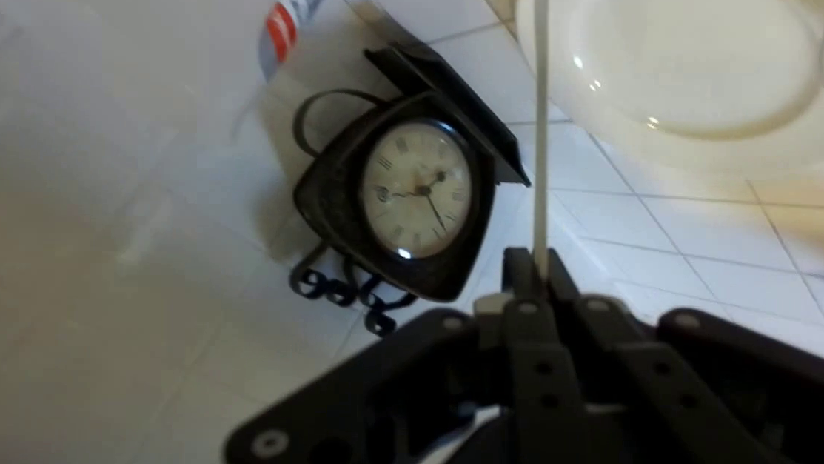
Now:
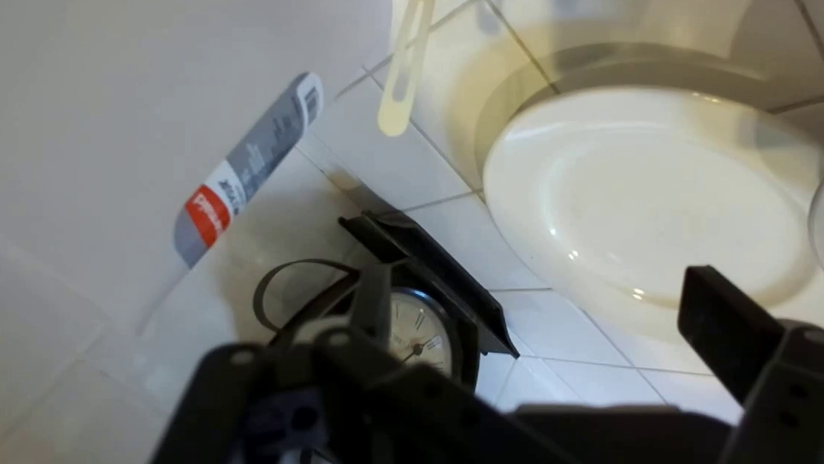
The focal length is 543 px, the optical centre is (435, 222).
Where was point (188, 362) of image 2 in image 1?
[238, 183]
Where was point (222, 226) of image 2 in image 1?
[291, 45]
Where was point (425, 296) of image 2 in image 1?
[448, 127]
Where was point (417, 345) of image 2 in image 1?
[441, 172]
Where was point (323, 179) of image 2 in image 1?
[348, 10]
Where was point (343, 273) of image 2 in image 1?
[372, 105]
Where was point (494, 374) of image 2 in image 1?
[506, 203]
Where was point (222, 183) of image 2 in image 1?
[292, 1]
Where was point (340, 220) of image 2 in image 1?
[366, 53]
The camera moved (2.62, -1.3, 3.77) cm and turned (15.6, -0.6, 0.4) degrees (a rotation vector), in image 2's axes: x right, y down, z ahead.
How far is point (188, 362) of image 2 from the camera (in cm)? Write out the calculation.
In image 1: (238, 183)
Lens distortion: small
Without the rotation = (238, 183) rotated by (-15.6, 0.6, -0.4) degrees = (241, 334)
Disparity in x = 241 - 188 = 53 px
Pixels from centre = 241 - 435 = -194 px
Depth = (focal length * move right - pixels from centre * move ahead) / disparity = (543 * 2.62 - (-194) * 3.77) / 53 = (1422.66 - (-731.38)) / 53 = 2154.04 / 53 = 40.6 cm
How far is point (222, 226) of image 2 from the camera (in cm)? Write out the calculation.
In image 1: (291, 45)
Lens distortion: small
Without the rotation = (291, 45) rotated by (-15.6, 0.6, -0.4) degrees = (303, 200)
Disparity in x = 303 - 222 = 81 px
Pixels from centre = 303 - 435 = -132 px
Depth = (focal length * move right - pixels from centre * move ahead) / disparity = (543 * 2.62 - (-132) * 3.77) / 81 = (1422.66 - (-497.64)) / 81 = 1920.3 / 81 = 23.7 cm
